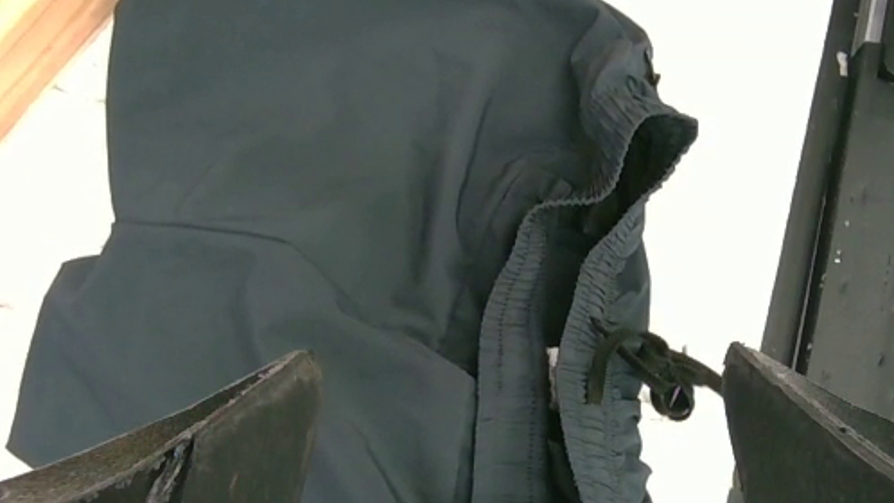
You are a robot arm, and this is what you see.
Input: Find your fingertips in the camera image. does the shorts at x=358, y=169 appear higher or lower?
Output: Higher.
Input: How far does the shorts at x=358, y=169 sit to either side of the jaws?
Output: Left 3.8in.
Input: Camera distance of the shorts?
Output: Approx. 16.3in.
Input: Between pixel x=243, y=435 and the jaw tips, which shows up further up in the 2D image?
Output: The jaw tips.
